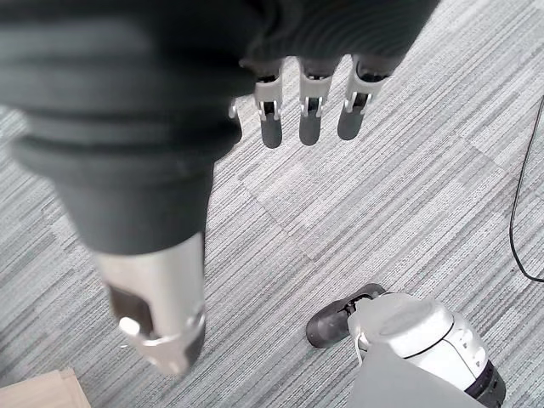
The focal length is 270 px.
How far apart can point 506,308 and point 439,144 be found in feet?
1.110

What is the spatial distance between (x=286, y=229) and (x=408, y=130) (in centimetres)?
33.5

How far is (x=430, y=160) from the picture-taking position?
55.6cm

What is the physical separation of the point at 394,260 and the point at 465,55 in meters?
0.482

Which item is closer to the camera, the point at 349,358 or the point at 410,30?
the point at 410,30

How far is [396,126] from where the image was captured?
22.58 inches

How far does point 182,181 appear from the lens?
6.1cm

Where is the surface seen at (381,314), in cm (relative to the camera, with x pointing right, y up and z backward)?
(13.8, -11.1, -30.5)

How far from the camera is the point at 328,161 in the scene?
0.572 m

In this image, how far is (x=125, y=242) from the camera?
2.46 inches

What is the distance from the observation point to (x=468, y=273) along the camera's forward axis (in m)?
0.512

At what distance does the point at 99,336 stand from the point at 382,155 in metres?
0.687

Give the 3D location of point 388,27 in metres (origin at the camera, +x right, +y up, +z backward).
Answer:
(0.034, 0.050, -0.071)

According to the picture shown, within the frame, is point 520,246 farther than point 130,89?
Yes

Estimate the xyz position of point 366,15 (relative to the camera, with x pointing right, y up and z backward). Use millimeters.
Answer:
(26, 49, -65)

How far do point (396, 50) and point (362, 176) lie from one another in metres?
0.507

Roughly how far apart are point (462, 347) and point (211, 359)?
1.413 ft

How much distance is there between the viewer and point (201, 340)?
0.091 metres

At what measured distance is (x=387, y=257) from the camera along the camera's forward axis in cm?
52.8

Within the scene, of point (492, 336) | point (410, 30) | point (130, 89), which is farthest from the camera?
point (492, 336)

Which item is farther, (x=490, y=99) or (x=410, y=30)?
(x=490, y=99)

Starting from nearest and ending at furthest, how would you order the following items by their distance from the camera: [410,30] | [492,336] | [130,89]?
[130,89]
[410,30]
[492,336]

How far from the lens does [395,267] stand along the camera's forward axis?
0.523m
